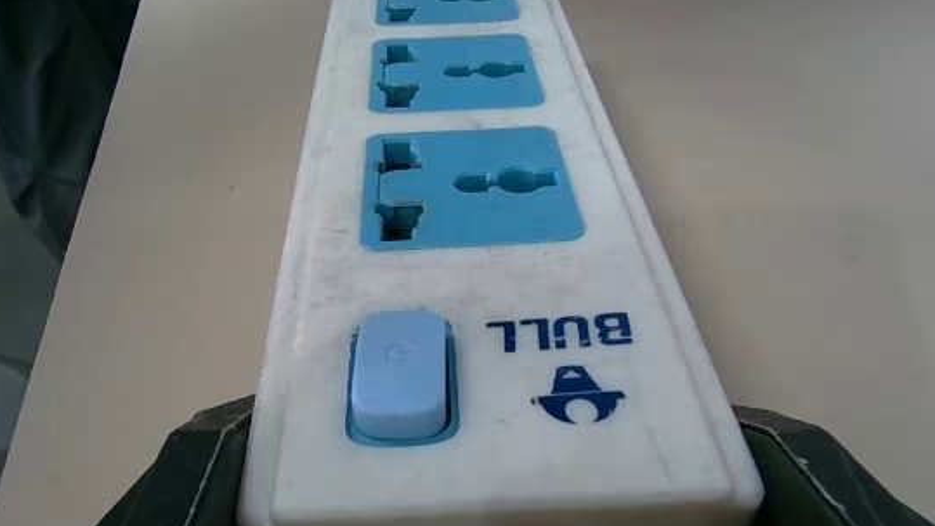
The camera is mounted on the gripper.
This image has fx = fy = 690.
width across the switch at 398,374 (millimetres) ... 11
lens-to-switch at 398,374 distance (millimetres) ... 77
